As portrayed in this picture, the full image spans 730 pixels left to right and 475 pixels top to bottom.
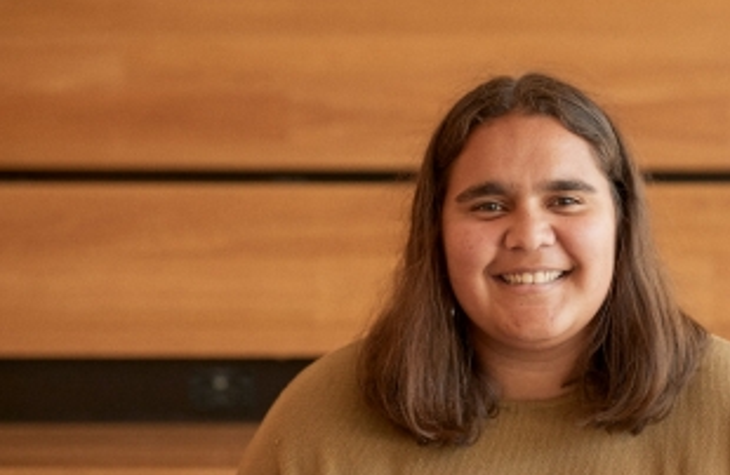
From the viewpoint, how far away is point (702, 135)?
2.12 metres

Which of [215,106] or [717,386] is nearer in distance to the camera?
[717,386]

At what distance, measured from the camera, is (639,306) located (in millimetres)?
1059

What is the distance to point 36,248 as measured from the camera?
2.06 m

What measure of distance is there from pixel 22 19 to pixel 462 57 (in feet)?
2.93

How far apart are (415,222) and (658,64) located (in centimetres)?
111

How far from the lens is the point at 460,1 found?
8.58 feet

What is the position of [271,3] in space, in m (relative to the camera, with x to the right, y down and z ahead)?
(-0.15, -0.39, 2.66)

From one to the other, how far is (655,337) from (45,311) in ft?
3.84

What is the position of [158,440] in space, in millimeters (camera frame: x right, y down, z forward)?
(-237, 236, 1849)

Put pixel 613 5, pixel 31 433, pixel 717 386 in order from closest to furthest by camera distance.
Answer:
pixel 717 386
pixel 31 433
pixel 613 5

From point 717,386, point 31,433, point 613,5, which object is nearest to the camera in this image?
point 717,386

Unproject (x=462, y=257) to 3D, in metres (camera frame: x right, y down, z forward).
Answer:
(0.07, 0.01, 1.05)

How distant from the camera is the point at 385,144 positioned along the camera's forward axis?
216cm

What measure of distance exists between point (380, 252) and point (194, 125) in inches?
13.0

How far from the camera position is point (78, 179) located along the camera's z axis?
226cm

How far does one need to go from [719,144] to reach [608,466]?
1172mm

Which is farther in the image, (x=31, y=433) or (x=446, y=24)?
(x=446, y=24)

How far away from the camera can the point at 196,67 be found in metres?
2.17

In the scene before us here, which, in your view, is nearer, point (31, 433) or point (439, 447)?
point (439, 447)

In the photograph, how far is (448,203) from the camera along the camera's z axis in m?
1.07

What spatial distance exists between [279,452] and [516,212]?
8.8 inches

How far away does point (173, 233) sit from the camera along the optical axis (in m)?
2.05
